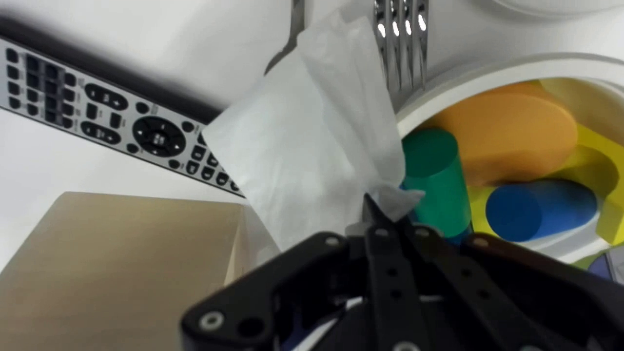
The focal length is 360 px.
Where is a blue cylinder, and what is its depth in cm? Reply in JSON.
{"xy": [541, 209], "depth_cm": 17.6}
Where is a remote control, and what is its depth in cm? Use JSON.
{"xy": [115, 112], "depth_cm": 19.1}
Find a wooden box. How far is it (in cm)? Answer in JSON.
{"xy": [122, 273], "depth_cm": 22.7}
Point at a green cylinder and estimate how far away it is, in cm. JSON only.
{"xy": [438, 180], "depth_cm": 16.7}
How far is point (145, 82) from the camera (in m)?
0.196
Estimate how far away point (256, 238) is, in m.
0.305
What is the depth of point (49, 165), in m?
0.246
